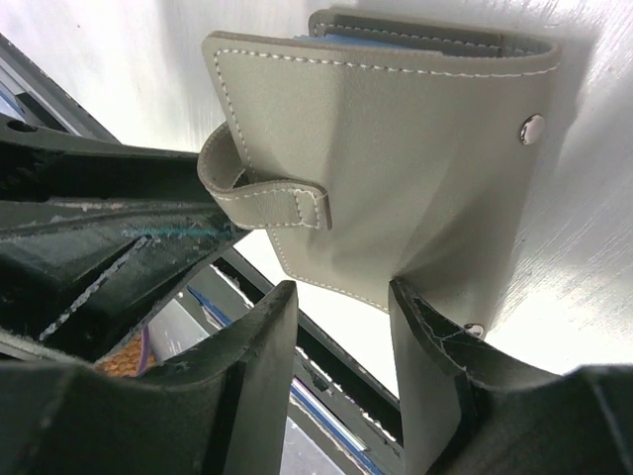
Of the two, the spot at column 446, row 273 and the spot at column 573, row 165, the one nearest the camera is the spot at column 573, row 165.
Of the two, the spot at column 327, row 279 and the spot at column 521, row 146, the one nearest the camera is the spot at column 521, row 146.
Between the spot at column 566, row 279 and the spot at column 451, row 194, the distance is 0.045 m.
The distance between the lens and the spot at column 451, row 194 is 0.106 m.
The distance from the camera to the spot at column 490, row 176 is 0.100 m.
The distance separating the spot at column 521, row 146 and the spot at column 490, row 176 is roughly 0.010 m.
The z-distance from the camera to the spot at column 566, row 279 is 0.117 m.
